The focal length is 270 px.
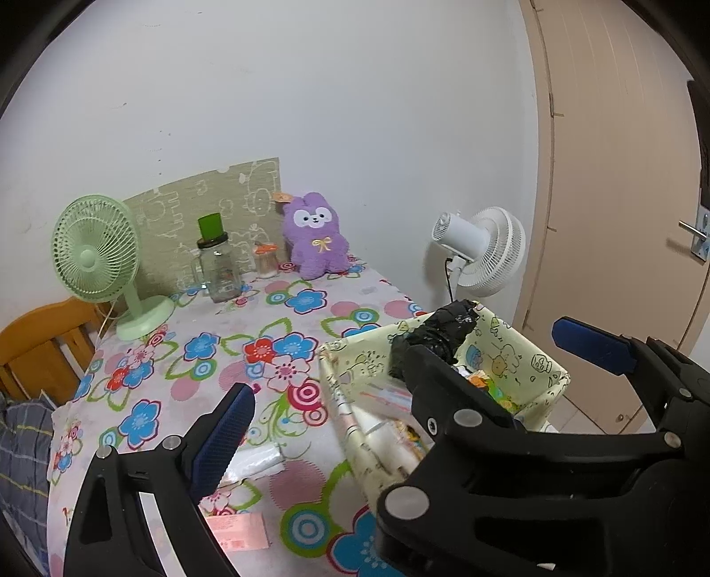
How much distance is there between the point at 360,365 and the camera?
0.913ft

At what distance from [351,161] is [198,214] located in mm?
425

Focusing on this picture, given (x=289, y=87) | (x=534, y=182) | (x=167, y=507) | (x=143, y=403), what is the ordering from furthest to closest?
(x=534, y=182)
(x=289, y=87)
(x=143, y=403)
(x=167, y=507)

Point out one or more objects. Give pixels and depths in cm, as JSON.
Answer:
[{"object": "pale yellow cartoon-print fabric box", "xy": [510, 355], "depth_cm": 25.8}, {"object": "purple plush bunny", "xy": [315, 243], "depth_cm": 59.7}, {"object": "floral tablecloth", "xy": [284, 311], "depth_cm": 50.7}, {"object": "white packet", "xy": [258, 460], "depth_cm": 23.5}, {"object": "green lid", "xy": [211, 226], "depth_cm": 48.5}, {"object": "pink packet", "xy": [240, 530], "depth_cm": 17.3}]

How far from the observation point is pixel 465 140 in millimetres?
747

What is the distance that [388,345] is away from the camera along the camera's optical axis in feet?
0.920

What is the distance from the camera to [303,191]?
65.5cm

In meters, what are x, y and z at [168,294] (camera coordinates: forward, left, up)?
(0.616, 0.517, 0.042)

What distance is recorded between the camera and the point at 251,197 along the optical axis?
0.609 m

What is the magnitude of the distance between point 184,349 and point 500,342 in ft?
1.613

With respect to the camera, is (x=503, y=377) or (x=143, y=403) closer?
(x=503, y=377)

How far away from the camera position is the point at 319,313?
49.3cm

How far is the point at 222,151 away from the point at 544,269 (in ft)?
4.257

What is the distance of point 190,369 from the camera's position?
0.375 m

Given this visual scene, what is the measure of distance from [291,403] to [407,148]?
0.743m

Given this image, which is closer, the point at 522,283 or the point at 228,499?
the point at 228,499

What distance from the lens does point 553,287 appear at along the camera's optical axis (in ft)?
3.297

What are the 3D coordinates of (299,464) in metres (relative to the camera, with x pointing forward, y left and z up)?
(0.249, 0.061, -0.160)
